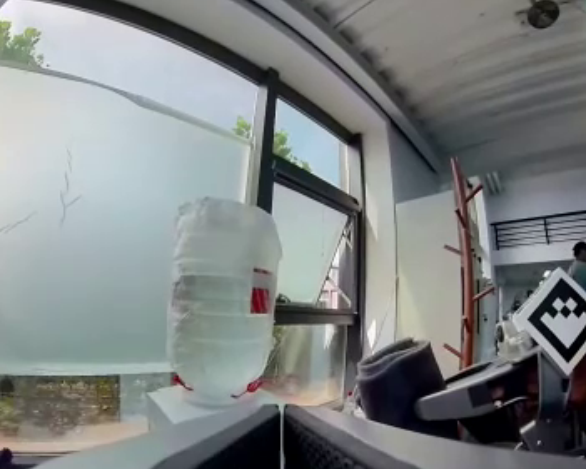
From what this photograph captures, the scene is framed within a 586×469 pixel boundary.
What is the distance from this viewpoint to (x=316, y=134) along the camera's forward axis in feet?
6.405

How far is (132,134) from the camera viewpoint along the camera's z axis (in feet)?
3.325

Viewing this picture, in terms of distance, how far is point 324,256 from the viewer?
1.721 m

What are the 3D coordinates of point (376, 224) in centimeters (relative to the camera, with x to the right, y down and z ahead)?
(61.3, -8.3, 184.3)

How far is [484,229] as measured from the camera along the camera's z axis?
569.9cm

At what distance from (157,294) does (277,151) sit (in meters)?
1.135

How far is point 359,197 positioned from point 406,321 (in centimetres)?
98.9

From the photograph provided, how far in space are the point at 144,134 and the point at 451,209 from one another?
5.653ft

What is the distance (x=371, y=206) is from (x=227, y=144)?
3.712 feet

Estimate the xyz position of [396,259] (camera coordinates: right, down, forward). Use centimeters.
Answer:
(70.1, 15.5, 165.4)

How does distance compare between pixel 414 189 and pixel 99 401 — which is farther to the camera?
pixel 414 189

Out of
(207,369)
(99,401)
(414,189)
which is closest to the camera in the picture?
(207,369)

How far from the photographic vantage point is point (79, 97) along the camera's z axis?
34.25 inches

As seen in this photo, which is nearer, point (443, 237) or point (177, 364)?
point (177, 364)

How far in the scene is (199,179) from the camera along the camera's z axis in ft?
3.915

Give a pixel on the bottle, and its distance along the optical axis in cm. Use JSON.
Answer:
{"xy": [224, 301], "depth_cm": 49.2}

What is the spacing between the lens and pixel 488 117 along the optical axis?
204.5 cm

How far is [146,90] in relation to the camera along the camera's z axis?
3.562 ft
